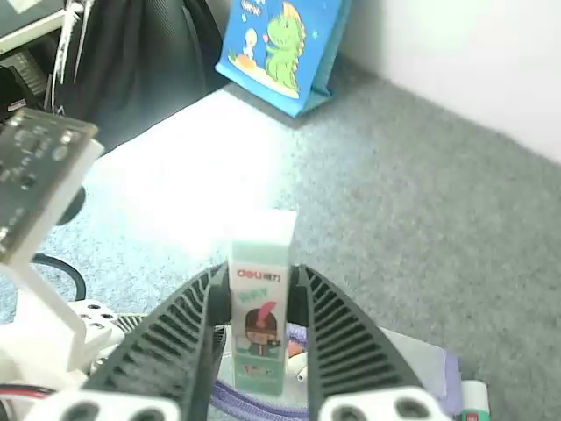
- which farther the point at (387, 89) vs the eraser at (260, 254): The point at (387, 89)
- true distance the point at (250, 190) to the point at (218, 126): 6.3 inches
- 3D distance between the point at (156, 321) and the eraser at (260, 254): 1.4 inches
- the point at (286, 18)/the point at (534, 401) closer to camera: The point at (534, 401)
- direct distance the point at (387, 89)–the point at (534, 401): 16.9 inches
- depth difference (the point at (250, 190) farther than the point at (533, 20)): 5.7 inches
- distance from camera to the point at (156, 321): 3.8 inches
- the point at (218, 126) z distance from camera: 24.5 inches
